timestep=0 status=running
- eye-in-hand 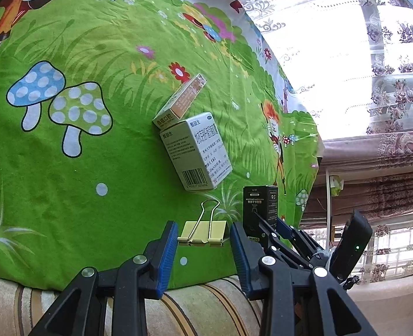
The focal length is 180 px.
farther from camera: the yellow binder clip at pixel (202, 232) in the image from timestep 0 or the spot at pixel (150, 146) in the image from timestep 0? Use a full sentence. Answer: Out of the yellow binder clip at pixel (202, 232) in the image from timestep 0 and the spot at pixel (150, 146) in the image from timestep 0, the one further from the camera is the spot at pixel (150, 146) in the image from timestep 0.
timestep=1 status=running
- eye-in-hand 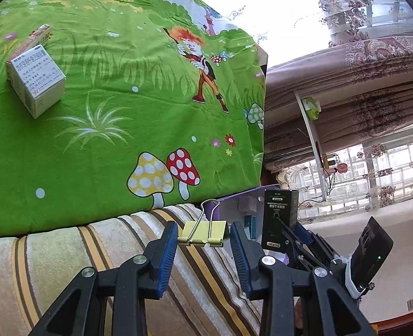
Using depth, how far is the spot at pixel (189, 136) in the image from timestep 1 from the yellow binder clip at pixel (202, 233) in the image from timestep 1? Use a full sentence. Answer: The straight-line distance between the spot at pixel (189, 136) in the image from timestep 1 and the yellow binder clip at pixel (202, 233) in the image from timestep 1 is 191 mm.
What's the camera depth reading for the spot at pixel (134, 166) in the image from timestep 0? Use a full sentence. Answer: The spot at pixel (134, 166) in the image from timestep 0 has a depth from the camera of 148 mm.
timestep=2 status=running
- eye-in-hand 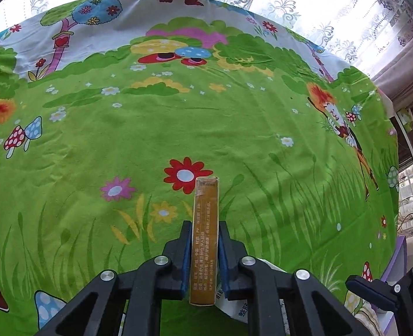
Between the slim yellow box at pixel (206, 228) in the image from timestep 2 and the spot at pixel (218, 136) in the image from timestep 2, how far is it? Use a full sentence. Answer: The vector from the spot at pixel (218, 136) in the image from timestep 2 to the slim yellow box at pixel (206, 228) in the image from timestep 2 has a length of 99 mm.
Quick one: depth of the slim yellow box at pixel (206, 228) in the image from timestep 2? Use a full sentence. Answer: The scene depth at the slim yellow box at pixel (206, 228) in the image from timestep 2 is 99 mm.
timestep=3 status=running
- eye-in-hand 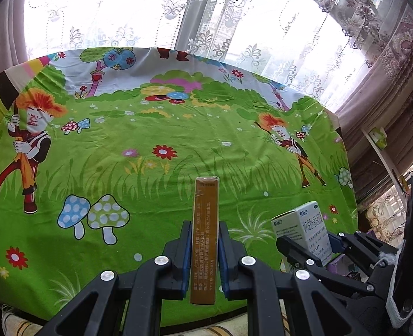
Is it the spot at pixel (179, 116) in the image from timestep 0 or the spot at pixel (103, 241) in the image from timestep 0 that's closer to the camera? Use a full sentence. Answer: Weighing the spot at pixel (179, 116) in the image from timestep 0 against the spot at pixel (103, 241) in the image from timestep 0 for camera distance, the nearer is the spot at pixel (103, 241) in the image from timestep 0.
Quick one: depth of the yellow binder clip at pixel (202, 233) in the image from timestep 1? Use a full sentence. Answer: The yellow binder clip at pixel (202, 233) in the image from timestep 1 is at a depth of 116 mm.
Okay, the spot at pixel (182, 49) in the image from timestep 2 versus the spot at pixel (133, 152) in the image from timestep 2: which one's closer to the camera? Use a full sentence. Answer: Comparing the spot at pixel (182, 49) in the image from timestep 2 with the spot at pixel (133, 152) in the image from timestep 2, the nearer to the camera is the spot at pixel (133, 152) in the image from timestep 2.
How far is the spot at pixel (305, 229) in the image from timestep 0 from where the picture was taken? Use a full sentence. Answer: From where the picture was taken, the spot at pixel (305, 229) in the image from timestep 0 is about 1602 mm away.
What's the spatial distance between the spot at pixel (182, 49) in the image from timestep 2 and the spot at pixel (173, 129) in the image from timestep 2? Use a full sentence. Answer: A string stretched from the spot at pixel (182, 49) in the image from timestep 2 to the spot at pixel (173, 129) in the image from timestep 2 would measure 167 mm.
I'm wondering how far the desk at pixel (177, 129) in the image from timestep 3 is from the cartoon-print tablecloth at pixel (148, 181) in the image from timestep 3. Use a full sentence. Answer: The distance of the cartoon-print tablecloth at pixel (148, 181) in the image from timestep 3 from the desk at pixel (177, 129) in the image from timestep 3 is about 135 mm.
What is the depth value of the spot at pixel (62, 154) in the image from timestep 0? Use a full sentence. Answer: The distance between the lens and the spot at pixel (62, 154) in the image from timestep 0 is 100 mm.
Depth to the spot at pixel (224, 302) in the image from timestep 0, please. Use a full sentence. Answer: The spot at pixel (224, 302) in the image from timestep 0 lies at roughly 159 mm from the camera.
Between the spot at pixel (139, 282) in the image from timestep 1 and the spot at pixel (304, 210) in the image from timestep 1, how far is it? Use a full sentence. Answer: The direct distance between the spot at pixel (304, 210) in the image from timestep 1 and the spot at pixel (139, 282) in the image from timestep 1 works out to 1845 mm.
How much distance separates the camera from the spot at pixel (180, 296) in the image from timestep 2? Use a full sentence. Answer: The depth of the spot at pixel (180, 296) in the image from timestep 2 is 62 mm.
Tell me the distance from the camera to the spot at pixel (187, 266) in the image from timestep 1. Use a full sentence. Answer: The photo places the spot at pixel (187, 266) in the image from timestep 1 at a depth of 140 mm.
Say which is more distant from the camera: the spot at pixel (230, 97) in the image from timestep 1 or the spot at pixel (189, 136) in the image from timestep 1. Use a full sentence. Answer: Seen from the camera, of the spot at pixel (230, 97) in the image from timestep 1 and the spot at pixel (189, 136) in the image from timestep 1 the further one is the spot at pixel (230, 97) in the image from timestep 1.
